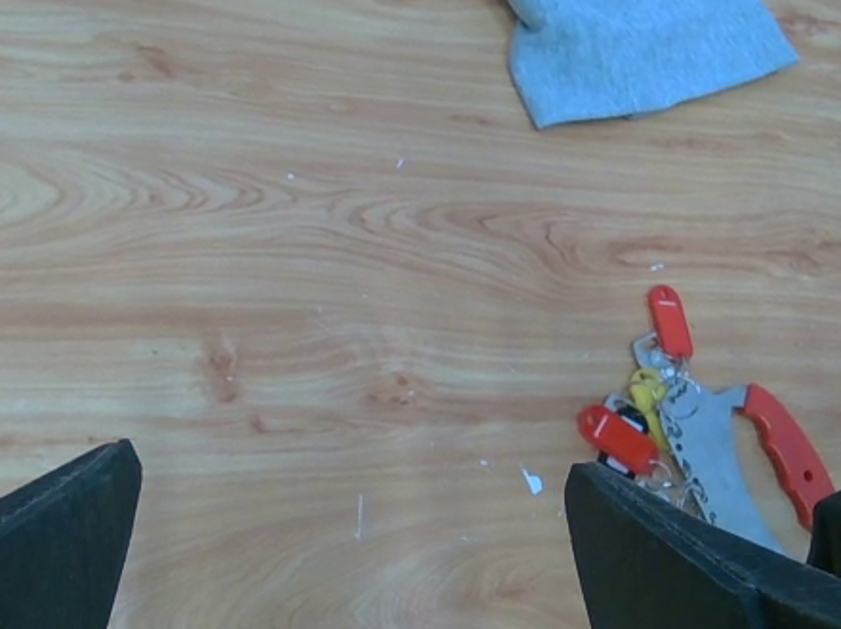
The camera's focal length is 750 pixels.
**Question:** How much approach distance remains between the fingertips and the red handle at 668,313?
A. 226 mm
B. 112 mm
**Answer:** A.

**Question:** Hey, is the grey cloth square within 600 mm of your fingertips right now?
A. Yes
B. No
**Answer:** A.

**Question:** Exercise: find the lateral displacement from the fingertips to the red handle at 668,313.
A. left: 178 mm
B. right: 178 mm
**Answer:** B.

